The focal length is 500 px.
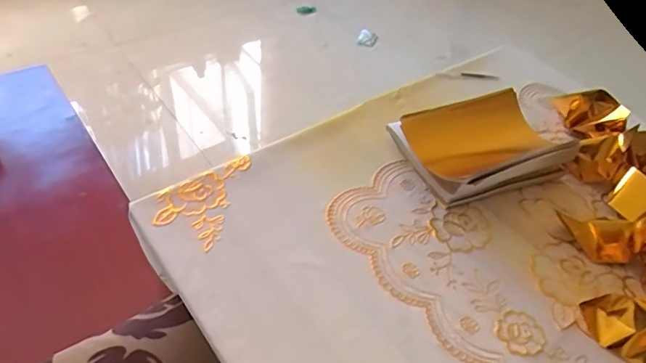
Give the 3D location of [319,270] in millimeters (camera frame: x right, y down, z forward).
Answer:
(-3, 92, 513)

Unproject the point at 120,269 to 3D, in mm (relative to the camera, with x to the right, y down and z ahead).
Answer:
(-306, 134, 753)

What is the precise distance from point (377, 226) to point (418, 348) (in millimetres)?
144

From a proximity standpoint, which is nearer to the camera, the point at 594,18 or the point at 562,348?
the point at 562,348

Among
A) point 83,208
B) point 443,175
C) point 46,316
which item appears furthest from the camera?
point 83,208

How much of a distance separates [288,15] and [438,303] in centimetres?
149.4

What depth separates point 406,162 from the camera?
0.63 metres

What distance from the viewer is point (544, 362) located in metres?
0.46

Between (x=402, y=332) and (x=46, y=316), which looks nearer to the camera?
(x=402, y=332)

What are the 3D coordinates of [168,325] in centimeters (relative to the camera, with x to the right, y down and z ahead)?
(-18.1, 16.9, 58.3)

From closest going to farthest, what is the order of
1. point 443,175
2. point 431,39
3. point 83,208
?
1. point 443,175
2. point 83,208
3. point 431,39

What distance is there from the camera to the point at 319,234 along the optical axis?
1.779ft

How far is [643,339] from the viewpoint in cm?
46.4

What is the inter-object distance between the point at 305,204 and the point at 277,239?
5.6 centimetres

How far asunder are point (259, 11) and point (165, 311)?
1437 mm

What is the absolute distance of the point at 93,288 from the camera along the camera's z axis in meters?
0.74

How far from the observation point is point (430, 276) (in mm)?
514

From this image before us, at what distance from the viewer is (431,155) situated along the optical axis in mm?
544

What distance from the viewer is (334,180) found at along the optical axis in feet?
1.94

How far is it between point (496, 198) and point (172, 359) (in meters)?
0.42

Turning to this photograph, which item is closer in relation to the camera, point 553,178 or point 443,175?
point 443,175

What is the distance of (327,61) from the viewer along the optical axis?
1721 mm

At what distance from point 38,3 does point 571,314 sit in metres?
1.91
